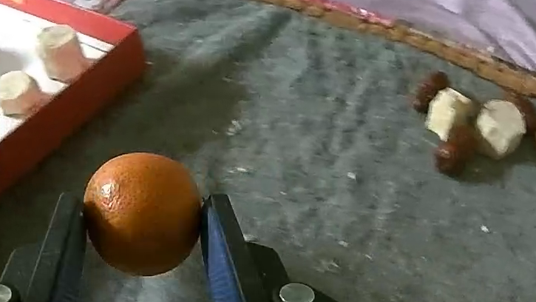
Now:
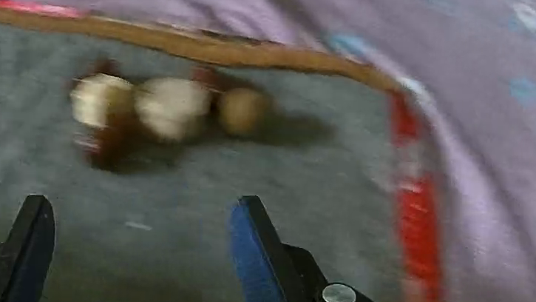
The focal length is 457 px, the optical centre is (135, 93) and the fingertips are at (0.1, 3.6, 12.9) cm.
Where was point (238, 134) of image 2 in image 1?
out of view
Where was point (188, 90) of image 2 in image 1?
[518, 114]
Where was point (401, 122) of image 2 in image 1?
out of view
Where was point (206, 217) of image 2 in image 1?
[530, 225]
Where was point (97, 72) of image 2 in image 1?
[439, 84]
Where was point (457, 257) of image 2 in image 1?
out of view
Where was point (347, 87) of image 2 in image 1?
out of view
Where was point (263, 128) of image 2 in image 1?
out of view
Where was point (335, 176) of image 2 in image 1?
out of view
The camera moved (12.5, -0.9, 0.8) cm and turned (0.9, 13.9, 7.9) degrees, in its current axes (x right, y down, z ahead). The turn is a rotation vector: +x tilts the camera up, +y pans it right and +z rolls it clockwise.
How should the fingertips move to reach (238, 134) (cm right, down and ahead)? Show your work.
Match in image 1: out of view, so can't triangulate
Depth ≈ 20.2 cm
Right of the camera = (x - centre x) · depth / focal length = (238 - 135) · 20.2 / 457 = 4.6 cm
Down from the camera = (y - centre y) · depth / focal length = (134 - 93) · 20.2 / 457 = 1.8 cm
Offset = (right, down, depth) - fingertips = (4.6, 1.8, 20.2) - (0.1, 3.6, 12.9) = (4.5, -1.8, 7.3) cm
Between the fingers? no
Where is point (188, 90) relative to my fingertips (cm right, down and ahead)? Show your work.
Match in image 1: (518, 114)
Lens distortion: too large to triangulate
Depth ≈ 21.1 cm
Right of the camera = (x - centre x) · depth / focal length = (188 - 135) · 21.1 / 457 = 2.4 cm
Down from the camera = (y - centre y) · depth / focal length = (90 - 93) · 21.1 / 457 = -0.1 cm
Offset = (right, down, depth) - fingertips = (2.4, -0.1, 21.1) - (0.1, 3.6, 12.9) = (2.3, -3.7, 8.2) cm
Between the fingers? no
